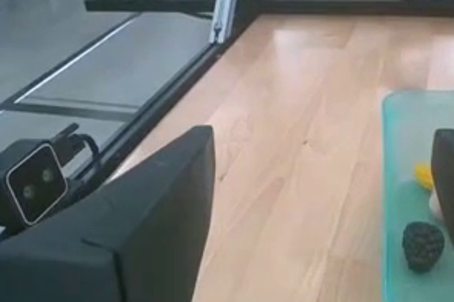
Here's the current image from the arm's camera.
Assess: is the dark berry narrow enough for a finger spread of 0.4in?
A) No
B) Yes
-> A
Horizontal centring check: should the dark berry move left or right, with the camera held still?
A) left
B) right
-> A
